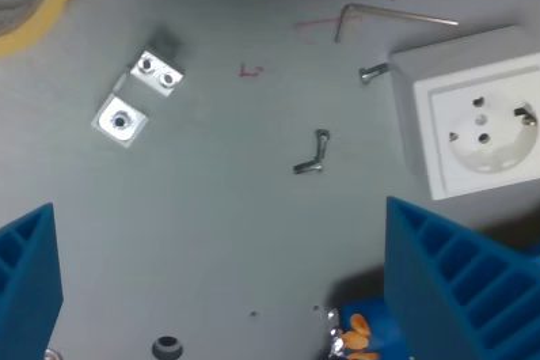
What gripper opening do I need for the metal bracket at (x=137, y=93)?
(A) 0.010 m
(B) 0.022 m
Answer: (B) 0.022 m
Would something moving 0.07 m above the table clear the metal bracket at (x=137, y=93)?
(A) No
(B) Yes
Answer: (B) Yes
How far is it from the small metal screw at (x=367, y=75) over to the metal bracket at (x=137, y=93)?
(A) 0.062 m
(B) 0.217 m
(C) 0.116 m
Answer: (C) 0.116 m
